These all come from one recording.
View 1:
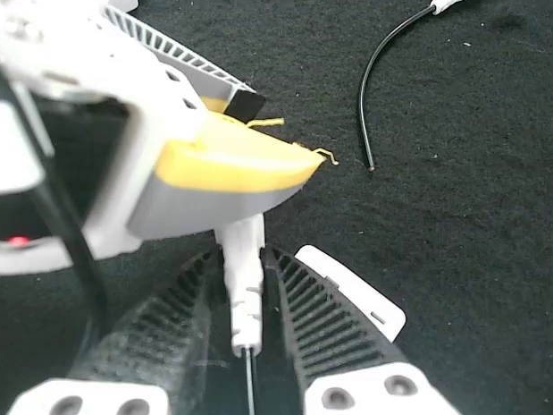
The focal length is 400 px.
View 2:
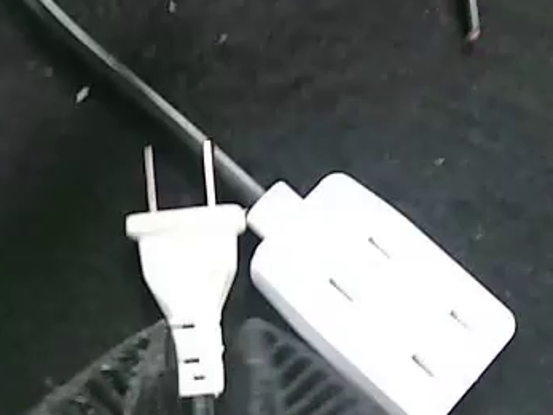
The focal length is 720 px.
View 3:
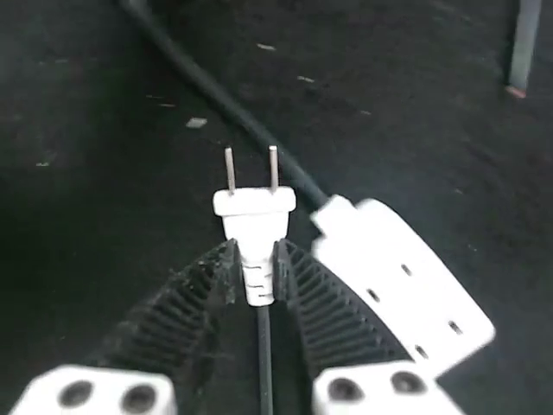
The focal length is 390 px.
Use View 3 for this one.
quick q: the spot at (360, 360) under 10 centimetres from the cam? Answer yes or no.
Yes.
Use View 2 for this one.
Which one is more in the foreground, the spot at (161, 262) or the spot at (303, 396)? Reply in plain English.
That would be the spot at (303, 396).
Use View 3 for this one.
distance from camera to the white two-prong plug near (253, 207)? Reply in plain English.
Somewhere near 11.6 centimetres.
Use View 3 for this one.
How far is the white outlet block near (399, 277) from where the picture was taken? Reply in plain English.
11.6 centimetres from the camera.
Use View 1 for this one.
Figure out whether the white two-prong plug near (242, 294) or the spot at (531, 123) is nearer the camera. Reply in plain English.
The white two-prong plug near (242, 294) sits closer.
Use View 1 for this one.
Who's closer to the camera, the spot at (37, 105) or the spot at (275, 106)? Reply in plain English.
I'd say the spot at (37, 105).
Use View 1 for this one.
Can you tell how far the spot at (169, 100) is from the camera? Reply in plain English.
It's 7.4 centimetres away.
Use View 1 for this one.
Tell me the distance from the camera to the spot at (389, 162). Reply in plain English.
It's roughly 20.2 centimetres from the lens.
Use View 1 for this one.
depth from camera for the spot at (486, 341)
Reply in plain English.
Close to 17.2 centimetres.
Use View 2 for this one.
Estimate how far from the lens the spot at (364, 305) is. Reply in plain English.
Maybe 14.0 centimetres.
